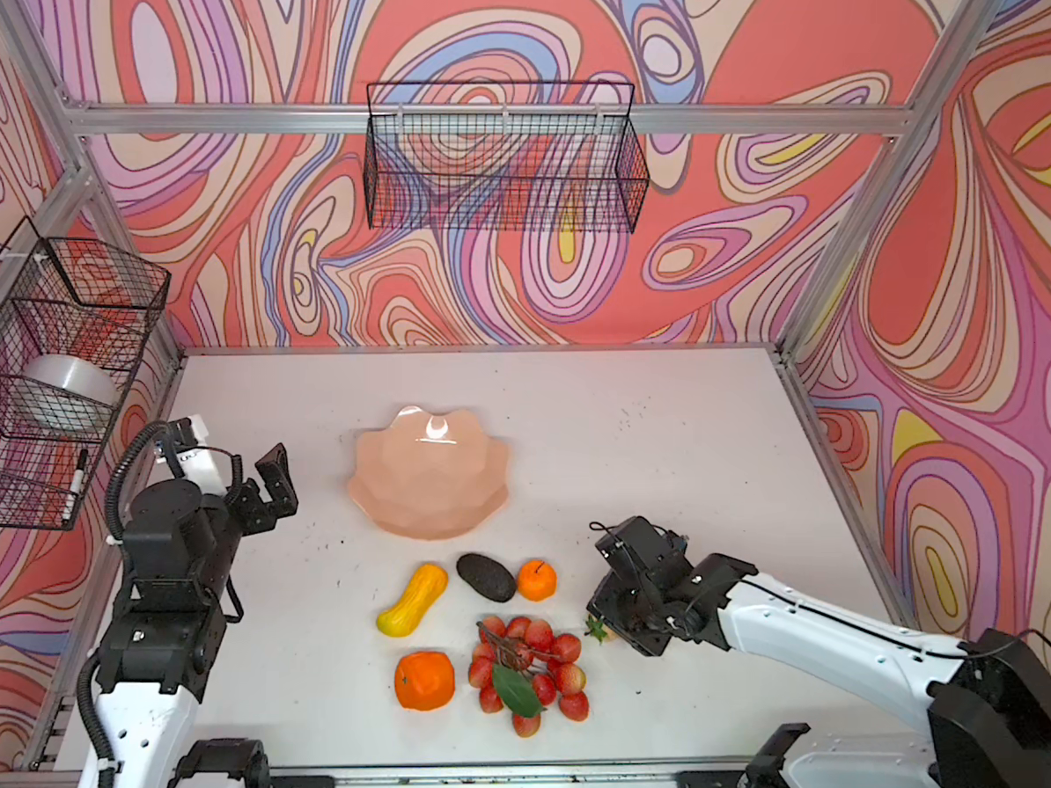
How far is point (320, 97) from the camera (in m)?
0.92
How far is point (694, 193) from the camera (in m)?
1.04
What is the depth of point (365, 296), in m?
1.19
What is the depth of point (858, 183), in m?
1.03
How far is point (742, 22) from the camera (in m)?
0.86
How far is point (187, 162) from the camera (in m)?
0.99
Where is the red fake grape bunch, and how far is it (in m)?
(522, 666), 0.822 m
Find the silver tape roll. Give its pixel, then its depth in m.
(76, 371), 0.761 m
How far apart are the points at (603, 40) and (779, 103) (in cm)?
28.4
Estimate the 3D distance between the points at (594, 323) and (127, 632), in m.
0.96
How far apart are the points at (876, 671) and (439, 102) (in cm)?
85.8
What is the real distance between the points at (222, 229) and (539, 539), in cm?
72.6
